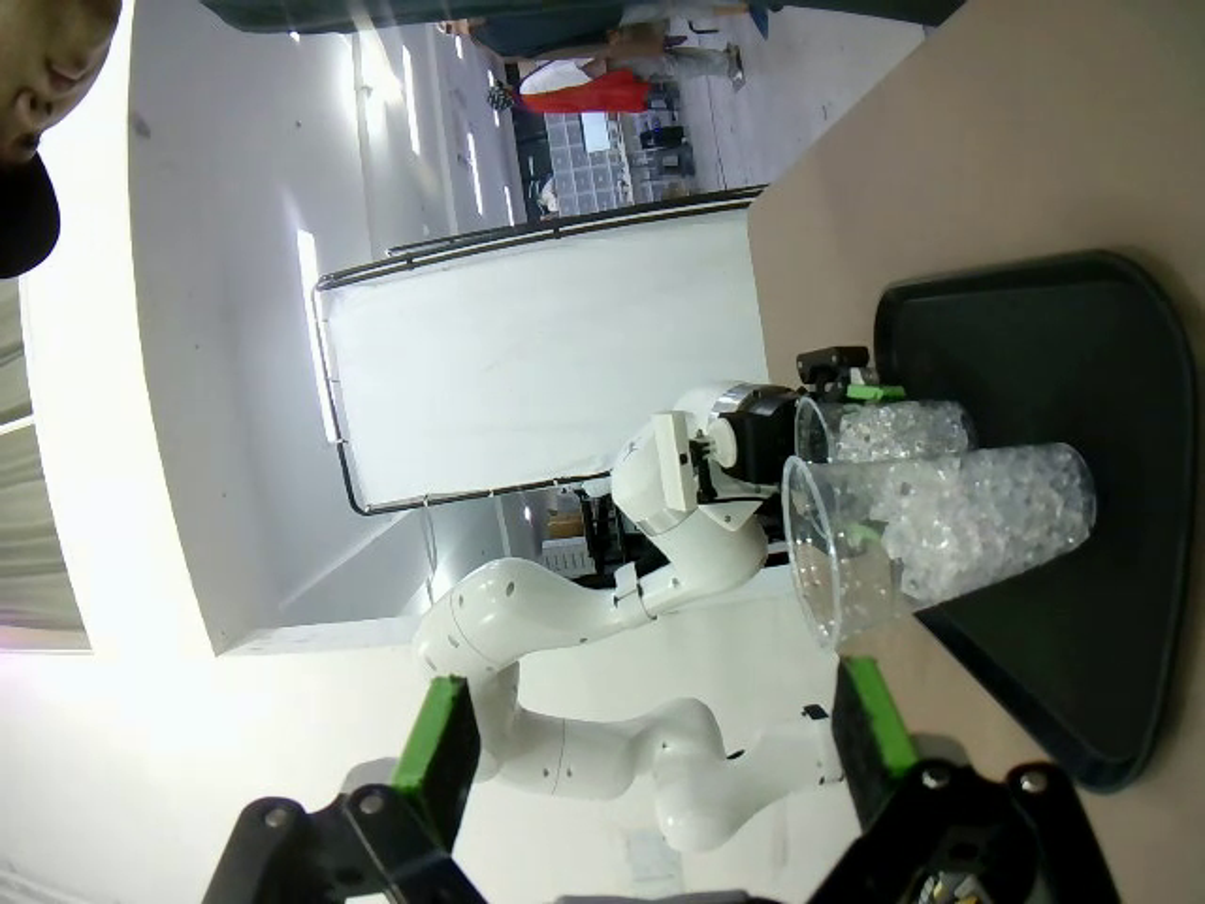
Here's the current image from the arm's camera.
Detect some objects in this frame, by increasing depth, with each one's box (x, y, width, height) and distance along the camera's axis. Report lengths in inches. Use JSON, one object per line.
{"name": "black tray", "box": [876, 252, 321, 539], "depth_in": 10.3}
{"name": "clear plastic cup", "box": [781, 444, 315, 204], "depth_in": 10.4}
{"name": "clear plastic cup", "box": [795, 396, 180, 67], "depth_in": 15.1}
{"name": "white partition board", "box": [320, 211, 446, 296], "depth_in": 92.9}

